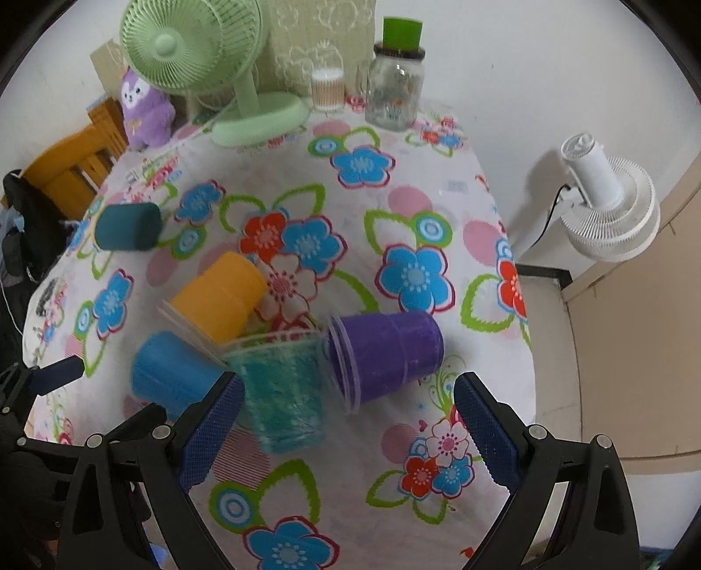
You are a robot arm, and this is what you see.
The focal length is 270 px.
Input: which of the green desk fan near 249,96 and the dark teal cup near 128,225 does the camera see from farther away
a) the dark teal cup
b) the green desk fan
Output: b)
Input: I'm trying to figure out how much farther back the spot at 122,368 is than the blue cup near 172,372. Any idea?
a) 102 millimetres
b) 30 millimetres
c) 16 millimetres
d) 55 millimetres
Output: d)
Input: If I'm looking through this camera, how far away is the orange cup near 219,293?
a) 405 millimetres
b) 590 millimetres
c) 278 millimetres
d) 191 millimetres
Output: d)
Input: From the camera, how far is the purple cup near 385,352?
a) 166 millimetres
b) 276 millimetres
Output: a)
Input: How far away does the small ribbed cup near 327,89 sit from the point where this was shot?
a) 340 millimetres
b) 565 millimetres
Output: a)
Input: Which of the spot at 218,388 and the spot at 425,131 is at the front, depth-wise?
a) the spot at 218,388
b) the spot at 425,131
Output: a)
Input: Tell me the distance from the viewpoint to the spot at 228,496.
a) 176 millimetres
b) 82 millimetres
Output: a)
